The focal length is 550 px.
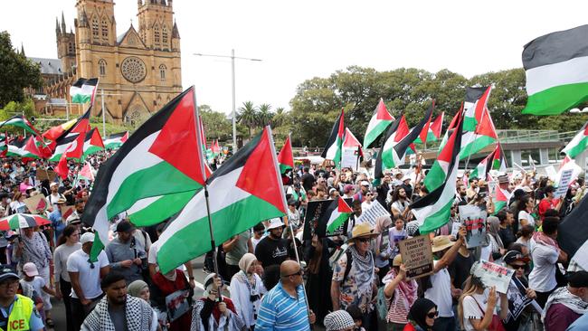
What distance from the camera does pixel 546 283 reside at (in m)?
6.02

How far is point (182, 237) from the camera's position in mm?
4898

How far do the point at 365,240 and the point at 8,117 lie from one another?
46205 millimetres

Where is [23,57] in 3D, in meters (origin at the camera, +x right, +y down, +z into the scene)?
(-18.92, -7.57, 38.88)

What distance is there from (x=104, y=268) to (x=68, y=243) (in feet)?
2.91

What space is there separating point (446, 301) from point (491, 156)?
35.1ft

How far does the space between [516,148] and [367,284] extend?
31.1 m

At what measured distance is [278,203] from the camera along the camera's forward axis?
5.21m

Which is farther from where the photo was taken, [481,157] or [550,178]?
[481,157]

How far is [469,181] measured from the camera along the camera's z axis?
16.7 m

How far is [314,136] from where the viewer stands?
188ft

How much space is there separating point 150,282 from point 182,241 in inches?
64.4

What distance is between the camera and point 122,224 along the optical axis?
6.29 metres

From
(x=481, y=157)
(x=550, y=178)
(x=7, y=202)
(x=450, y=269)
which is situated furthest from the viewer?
(x=481, y=157)

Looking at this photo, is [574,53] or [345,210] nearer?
[574,53]

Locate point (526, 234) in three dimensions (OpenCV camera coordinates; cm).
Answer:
(286, 85, 681)

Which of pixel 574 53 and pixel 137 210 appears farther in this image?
pixel 137 210

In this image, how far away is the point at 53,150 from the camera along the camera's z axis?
1841 cm

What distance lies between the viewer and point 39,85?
133ft

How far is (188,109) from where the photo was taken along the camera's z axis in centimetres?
513

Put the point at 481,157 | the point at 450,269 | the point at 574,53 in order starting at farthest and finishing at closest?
1. the point at 481,157
2. the point at 450,269
3. the point at 574,53

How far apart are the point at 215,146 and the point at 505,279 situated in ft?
81.4

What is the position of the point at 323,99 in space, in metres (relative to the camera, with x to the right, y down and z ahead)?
(2.97, -6.62, 56.00)
